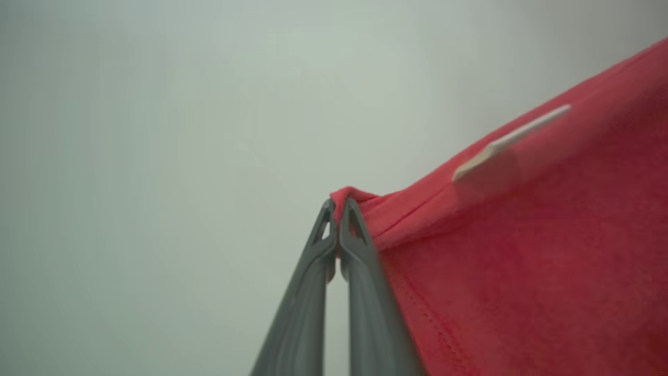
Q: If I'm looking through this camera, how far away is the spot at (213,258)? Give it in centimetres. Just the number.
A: 38.0
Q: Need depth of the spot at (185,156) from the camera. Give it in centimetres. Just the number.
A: 39.6
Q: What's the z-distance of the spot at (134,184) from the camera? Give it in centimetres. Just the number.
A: 37.3
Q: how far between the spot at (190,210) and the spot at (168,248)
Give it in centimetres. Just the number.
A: 6.3
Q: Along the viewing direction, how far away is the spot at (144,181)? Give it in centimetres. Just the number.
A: 37.6
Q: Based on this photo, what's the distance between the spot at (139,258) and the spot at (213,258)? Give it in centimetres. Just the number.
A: 10.0
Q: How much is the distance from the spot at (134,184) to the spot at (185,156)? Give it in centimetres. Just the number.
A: 8.3
